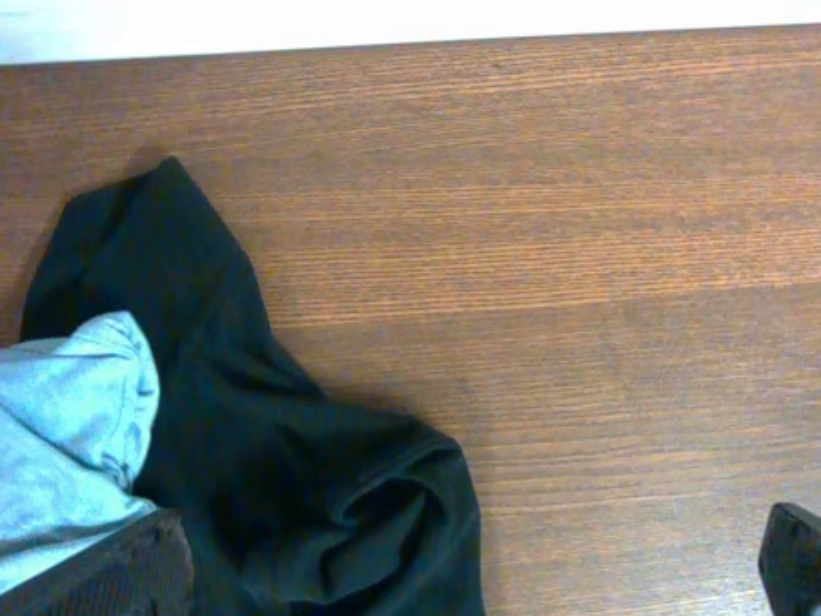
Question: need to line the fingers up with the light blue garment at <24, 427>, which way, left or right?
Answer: Left.

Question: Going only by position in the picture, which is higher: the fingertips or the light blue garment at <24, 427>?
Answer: The light blue garment at <24, 427>.

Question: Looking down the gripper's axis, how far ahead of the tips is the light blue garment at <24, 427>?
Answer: 12.8 centimeters.

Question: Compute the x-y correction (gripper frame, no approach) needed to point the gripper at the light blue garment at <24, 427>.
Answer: Left by 18.8 centimeters, then down by 7.1 centimeters.

